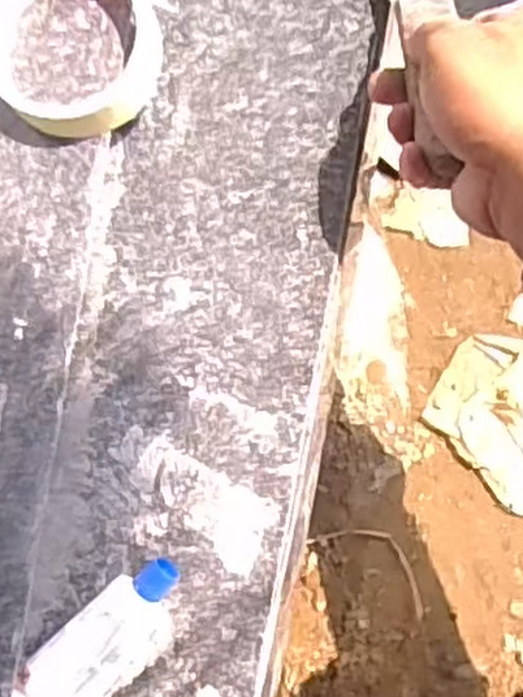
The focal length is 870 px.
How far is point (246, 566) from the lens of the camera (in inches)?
16.88

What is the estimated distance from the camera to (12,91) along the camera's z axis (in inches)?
18.08

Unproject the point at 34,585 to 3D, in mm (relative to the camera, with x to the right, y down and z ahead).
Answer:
(-117, 123, 438)

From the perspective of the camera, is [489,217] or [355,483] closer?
[489,217]

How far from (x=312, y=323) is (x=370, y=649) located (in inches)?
9.51

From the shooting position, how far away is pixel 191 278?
461mm

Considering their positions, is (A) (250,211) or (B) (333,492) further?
(B) (333,492)

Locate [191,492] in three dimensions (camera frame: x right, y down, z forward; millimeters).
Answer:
(-36, 74, 440)

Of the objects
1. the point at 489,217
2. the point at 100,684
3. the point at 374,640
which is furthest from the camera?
the point at 374,640

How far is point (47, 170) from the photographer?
1.515 feet

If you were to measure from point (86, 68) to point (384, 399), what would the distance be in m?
0.273

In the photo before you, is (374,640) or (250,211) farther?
(374,640)

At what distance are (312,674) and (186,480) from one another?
0.190 meters

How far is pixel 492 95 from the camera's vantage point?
1.123 feet

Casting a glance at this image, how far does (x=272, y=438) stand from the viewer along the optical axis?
0.438m

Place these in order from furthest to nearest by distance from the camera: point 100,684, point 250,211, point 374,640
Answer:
point 374,640, point 250,211, point 100,684

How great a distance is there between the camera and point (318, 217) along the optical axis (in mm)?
456

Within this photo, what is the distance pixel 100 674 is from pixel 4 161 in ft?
0.873

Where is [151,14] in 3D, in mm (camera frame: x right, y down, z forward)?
(-54, -163, 459)

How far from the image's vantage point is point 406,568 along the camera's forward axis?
563 millimetres

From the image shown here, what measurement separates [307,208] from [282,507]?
15.4cm

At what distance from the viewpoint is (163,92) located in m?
0.482

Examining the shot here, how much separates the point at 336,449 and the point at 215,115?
0.741ft
